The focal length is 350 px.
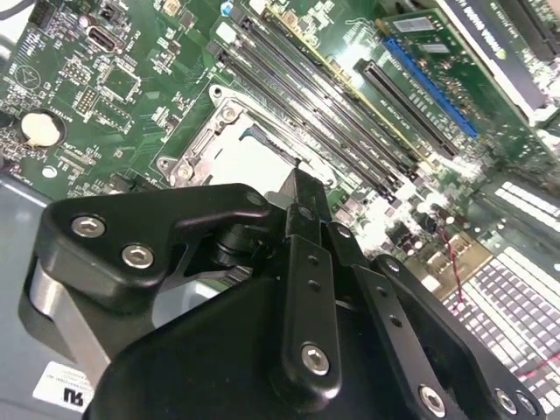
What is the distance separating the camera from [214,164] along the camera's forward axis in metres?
0.219

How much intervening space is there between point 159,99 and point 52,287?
159mm

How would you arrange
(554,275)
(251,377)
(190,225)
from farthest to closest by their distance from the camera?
(554,275) → (190,225) → (251,377)

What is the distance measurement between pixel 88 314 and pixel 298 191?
0.289 ft

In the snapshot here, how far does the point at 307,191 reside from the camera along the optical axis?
141 millimetres

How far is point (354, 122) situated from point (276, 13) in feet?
0.262

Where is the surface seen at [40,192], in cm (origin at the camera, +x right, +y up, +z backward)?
(-15.3, 1.0, -22.1)

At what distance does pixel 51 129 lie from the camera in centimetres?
19.9

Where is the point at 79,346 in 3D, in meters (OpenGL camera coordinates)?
(-0.040, -0.028, -0.068)

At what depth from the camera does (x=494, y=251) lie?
244 millimetres

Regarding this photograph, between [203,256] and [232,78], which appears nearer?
[203,256]

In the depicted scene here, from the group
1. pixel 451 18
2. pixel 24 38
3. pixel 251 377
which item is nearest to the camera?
pixel 251 377

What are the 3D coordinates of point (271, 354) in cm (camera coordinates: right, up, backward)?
(-0.1, -2.8, -6.5)

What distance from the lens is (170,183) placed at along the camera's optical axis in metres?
0.225

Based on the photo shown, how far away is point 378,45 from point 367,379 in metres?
0.195

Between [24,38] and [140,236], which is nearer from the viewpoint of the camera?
[140,236]

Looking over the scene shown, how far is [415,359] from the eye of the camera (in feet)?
0.239

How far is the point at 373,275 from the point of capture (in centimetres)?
9.9

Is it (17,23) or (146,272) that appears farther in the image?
(17,23)

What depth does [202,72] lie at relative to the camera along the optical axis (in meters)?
0.202

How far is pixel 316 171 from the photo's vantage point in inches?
9.20

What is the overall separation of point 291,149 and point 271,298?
15.5 cm

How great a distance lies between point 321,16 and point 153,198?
161 mm
